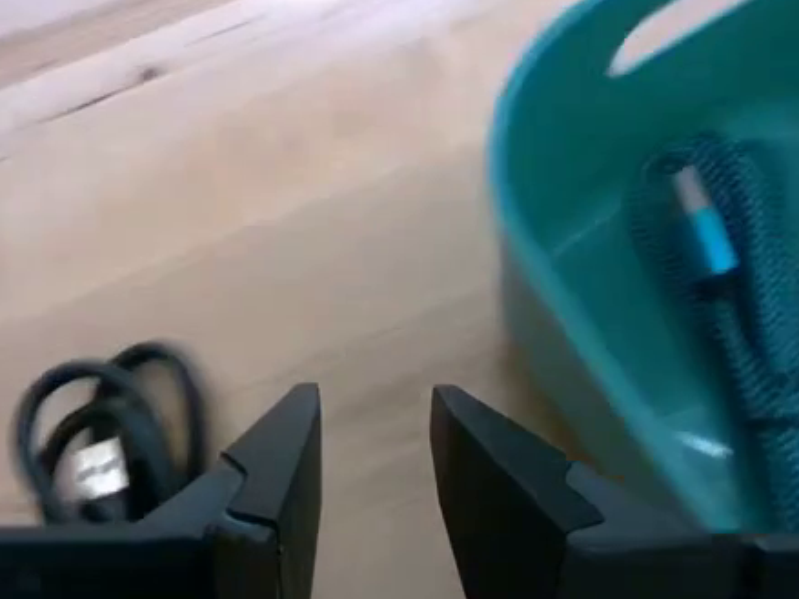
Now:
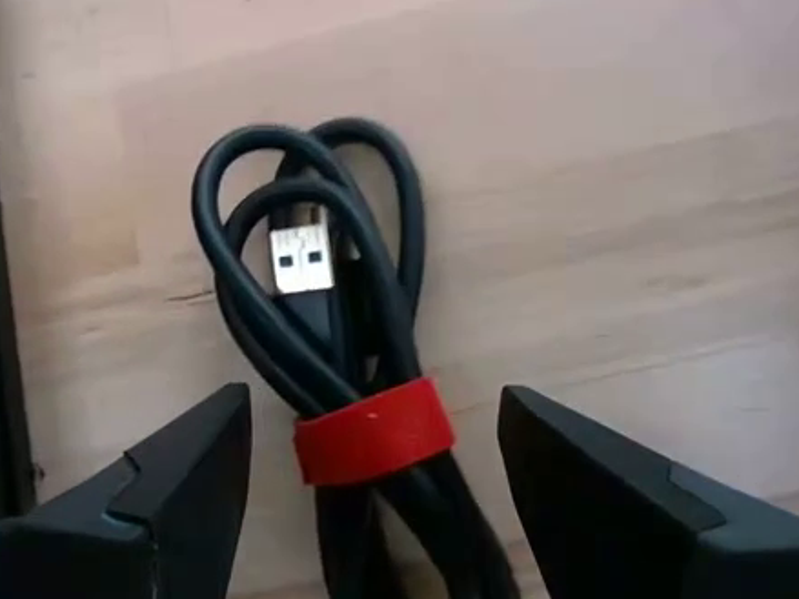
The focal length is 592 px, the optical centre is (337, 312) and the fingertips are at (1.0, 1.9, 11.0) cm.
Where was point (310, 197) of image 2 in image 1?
[110, 416]
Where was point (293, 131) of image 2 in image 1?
[99, 363]
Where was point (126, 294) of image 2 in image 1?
out of view
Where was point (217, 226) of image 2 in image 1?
[34, 450]
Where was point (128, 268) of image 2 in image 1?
out of view
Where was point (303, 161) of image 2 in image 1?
[109, 386]
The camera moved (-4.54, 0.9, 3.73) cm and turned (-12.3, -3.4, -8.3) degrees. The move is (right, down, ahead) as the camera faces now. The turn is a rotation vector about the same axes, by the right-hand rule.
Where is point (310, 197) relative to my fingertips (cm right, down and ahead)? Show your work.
Same point in image 1: (110, 416)
Lens distortion: small
Corrected for the turn = (110, 416) rotated by (12.3, 3.4, 8.3) degrees = (148, 257)
Shift in x = 148 − 310 = -162 px
Pixels from centre = 148 − 337 = -189 px
Depth = (focal length × move right − pixels from centre × move ahead) / shift = (592 × (-4.54) − (-189) × 3.73) / (-162) = (-2687.68 − (-704.97)) / (-162) = -1982.71 / (-162) = 12.2 cm
Right of the camera = (x − centre x) × depth / focal length = (310 − 337) × 12.2 / 592 = -0.6 cm
Down from the camera = (y − centre y) × depth / focal length = (197 − 312) × 12.2 / 592 = -2.4 cm
Offset = (right, down, depth) − fingertips = (-0.6, -2.4, 12.2) − (1.0, 1.9, 11.0) = (-1.6, -4.3, 1.2) cm
Between the fingers? no
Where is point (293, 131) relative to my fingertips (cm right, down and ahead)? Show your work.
Same point in image 1: (99, 363)
Lens distortion: small
Corrected for the turn = (99, 363) rotated by (12.3, 3.4, 8.3) degrees = (141, 204)
Shift in x = 141 − 293 = -152 px
Pixels from centre = 141 − 337 = -196 px
Depth = (focal length × move right − pixels from centre × move ahead) / shift = (592 × (-4.54) − (-196) × 3.73) / (-152) = (-2687.68 − (-731.08)) / (-152) = -1956.6 / (-152) = 12.9 cm
Right of the camera = (x − centre x) × depth / focal length = (293 − 337) × 12.9 / 592 = -1.0 cm
Down from the camera = (y − centre y) × depth / focal length = (131 − 312) × 12.9 / 592 = -3.9 cm
Offset = (right, down, depth) − fingertips = (-1.0, -3.9, 12.9) − (1.0, 1.9, 11.0) = (-2.0, -5.8, 1.9) cm
Between the fingers? no
